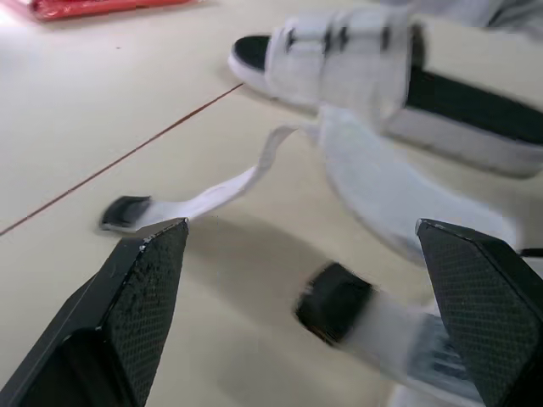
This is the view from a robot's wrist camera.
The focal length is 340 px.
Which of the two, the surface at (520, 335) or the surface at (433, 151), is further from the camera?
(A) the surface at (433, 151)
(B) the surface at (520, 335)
A
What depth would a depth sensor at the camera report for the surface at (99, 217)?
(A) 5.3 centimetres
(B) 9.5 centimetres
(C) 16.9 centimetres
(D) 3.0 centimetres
C
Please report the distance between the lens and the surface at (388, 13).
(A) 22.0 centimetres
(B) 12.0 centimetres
A
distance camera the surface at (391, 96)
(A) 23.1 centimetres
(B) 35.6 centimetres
A
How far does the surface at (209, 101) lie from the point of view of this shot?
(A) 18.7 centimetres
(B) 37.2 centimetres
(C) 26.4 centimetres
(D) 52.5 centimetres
C
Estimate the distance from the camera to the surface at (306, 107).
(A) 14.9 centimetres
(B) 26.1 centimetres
B
